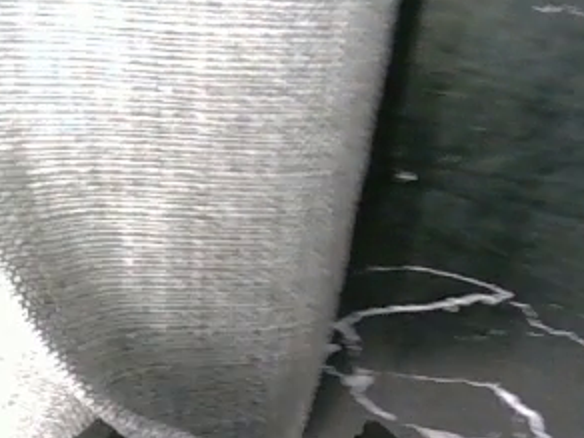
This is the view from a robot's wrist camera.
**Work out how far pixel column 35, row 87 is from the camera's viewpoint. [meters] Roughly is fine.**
0.13m.

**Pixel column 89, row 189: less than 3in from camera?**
No.

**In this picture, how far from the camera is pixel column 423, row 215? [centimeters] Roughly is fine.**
15cm.

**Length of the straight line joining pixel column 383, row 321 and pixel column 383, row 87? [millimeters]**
42mm.

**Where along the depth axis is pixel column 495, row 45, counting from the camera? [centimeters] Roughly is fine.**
13cm.

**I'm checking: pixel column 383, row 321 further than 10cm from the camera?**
Yes.

